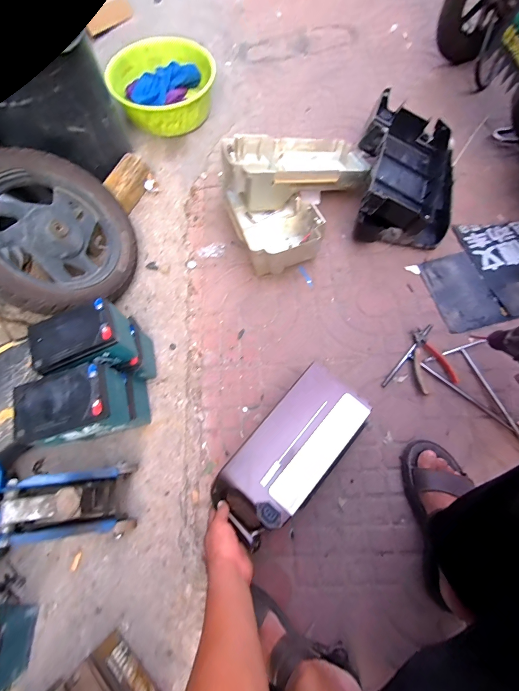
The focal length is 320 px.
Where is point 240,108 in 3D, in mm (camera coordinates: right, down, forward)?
(-66, -848, 1138)

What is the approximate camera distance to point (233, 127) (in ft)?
3.395

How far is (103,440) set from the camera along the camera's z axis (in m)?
0.688

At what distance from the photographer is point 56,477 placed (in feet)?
1.859

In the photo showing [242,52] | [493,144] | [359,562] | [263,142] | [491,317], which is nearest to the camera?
[359,562]

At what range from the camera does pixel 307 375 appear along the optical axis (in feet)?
2.091

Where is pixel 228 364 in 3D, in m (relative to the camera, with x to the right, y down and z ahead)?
(-0.075, 0.046, 0.774)

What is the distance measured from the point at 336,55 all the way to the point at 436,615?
5.542ft

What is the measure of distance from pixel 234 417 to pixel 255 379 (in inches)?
4.05

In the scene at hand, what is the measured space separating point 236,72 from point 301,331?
1095 mm

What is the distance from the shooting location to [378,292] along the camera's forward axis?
806mm

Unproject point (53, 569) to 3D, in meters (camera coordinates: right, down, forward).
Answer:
(-0.395, 0.430, 0.610)

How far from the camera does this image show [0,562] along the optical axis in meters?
0.625

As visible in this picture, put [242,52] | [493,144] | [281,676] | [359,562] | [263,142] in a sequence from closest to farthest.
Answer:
[281,676], [359,562], [263,142], [493,144], [242,52]

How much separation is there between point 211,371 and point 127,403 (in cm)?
21.5

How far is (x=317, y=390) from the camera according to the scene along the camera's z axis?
632 millimetres

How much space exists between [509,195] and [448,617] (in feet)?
3.440

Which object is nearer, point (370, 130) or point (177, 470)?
point (177, 470)

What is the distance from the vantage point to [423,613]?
574 millimetres

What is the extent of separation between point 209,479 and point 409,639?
0.456m

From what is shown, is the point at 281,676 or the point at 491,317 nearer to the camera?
the point at 281,676

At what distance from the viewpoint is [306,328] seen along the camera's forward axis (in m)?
0.798
